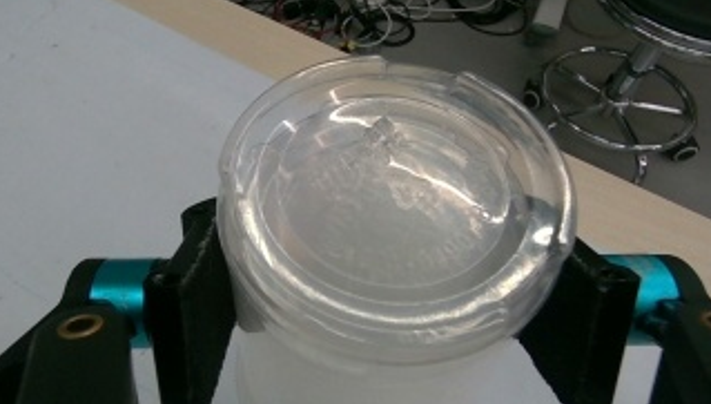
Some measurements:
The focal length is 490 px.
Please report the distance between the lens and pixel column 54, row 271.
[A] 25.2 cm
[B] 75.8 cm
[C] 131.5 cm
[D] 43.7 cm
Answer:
[A] 25.2 cm
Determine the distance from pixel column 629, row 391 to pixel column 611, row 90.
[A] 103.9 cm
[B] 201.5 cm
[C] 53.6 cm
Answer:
[A] 103.9 cm
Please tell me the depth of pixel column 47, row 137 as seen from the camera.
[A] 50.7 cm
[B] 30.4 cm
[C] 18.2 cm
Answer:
[B] 30.4 cm
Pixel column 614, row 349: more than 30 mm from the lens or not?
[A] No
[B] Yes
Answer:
[B] Yes
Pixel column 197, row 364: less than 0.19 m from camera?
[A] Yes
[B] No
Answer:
[A] Yes
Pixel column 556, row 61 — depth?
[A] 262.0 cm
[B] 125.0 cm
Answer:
[B] 125.0 cm
